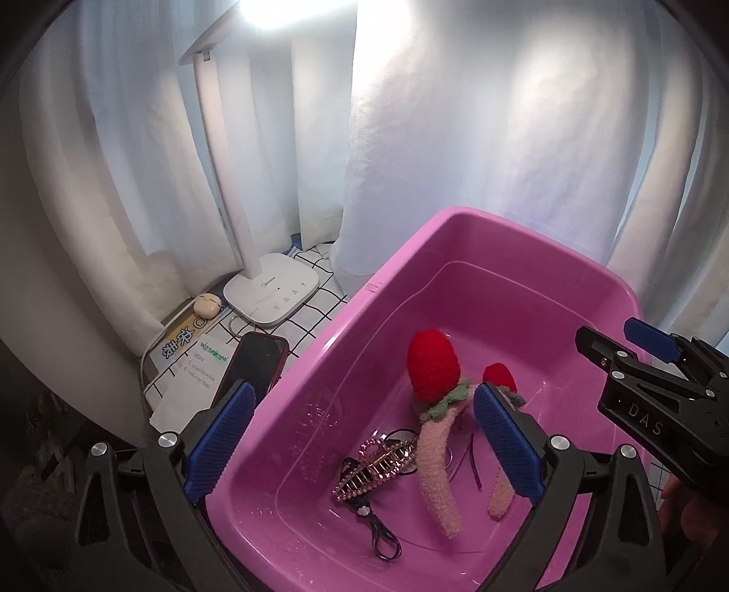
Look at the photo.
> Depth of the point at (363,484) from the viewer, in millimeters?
around 242 mm
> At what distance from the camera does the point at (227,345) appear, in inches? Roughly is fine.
around 15 in
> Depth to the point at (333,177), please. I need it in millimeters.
around 419 mm
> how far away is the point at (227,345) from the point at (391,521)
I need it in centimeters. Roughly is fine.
around 33 cm
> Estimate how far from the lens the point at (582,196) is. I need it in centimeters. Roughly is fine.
around 20 cm
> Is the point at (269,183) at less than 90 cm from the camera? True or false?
true
